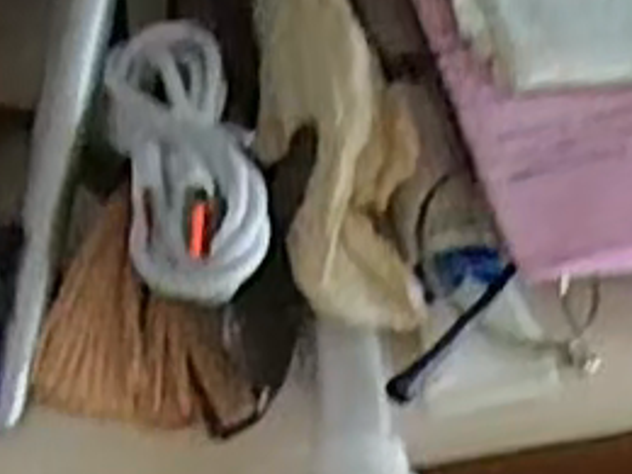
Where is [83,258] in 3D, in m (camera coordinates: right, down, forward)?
(-0.054, 0.005, 0.350)

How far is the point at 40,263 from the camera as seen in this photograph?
1.135 feet

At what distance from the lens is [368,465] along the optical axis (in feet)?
1.050

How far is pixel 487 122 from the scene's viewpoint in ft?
1.077

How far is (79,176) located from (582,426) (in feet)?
0.430

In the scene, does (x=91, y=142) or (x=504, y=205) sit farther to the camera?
(x=91, y=142)

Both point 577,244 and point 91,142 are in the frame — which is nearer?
point 577,244

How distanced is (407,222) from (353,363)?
3.6 cm

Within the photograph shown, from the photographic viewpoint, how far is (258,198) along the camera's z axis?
318mm

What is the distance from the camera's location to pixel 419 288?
33.5 cm

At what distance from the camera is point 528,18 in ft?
1.100

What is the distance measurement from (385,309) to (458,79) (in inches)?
2.08

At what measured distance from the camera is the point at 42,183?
348 mm

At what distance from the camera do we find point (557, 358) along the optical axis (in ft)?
1.120

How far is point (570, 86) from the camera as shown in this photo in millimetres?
332

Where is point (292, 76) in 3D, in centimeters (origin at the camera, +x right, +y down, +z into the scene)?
(-0.5, -3.7, 35.1)

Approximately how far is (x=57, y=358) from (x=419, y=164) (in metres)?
0.095

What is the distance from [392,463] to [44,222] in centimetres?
9.8

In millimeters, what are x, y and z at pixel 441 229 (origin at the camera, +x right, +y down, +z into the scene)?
(29, -2, 350)
